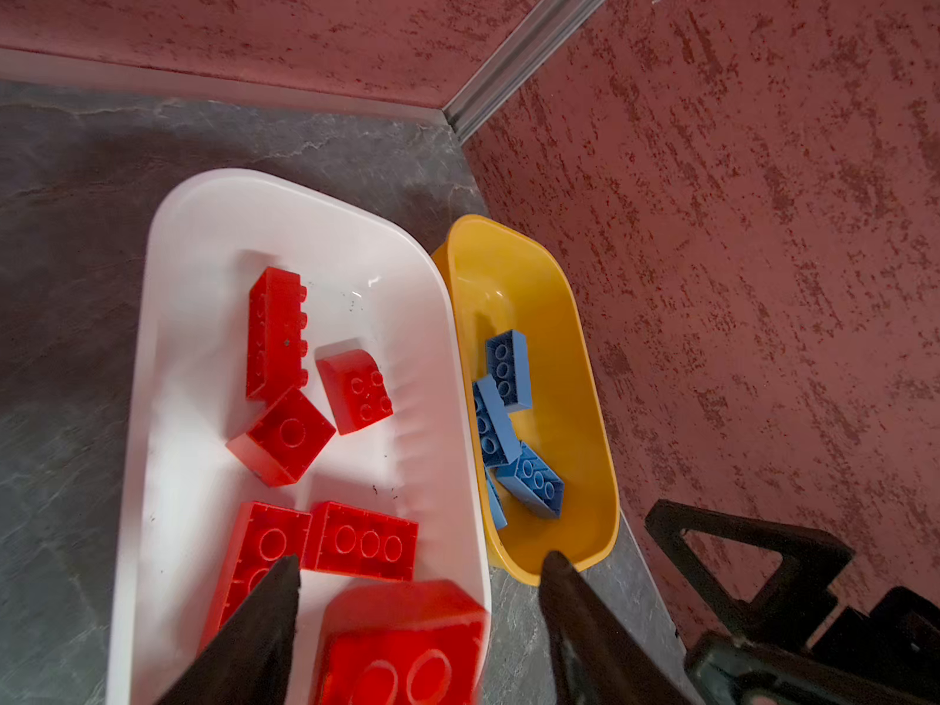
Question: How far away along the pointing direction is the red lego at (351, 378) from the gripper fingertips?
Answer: about 15.0 cm

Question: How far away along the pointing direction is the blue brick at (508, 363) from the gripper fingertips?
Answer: about 24.5 cm

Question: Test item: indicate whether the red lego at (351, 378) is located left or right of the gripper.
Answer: left

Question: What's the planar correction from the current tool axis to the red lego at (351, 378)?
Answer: 3.9 cm to the left, then 3.6 cm down

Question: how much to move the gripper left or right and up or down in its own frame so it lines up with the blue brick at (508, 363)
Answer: 8.2 cm to the right, then 7.9 cm down

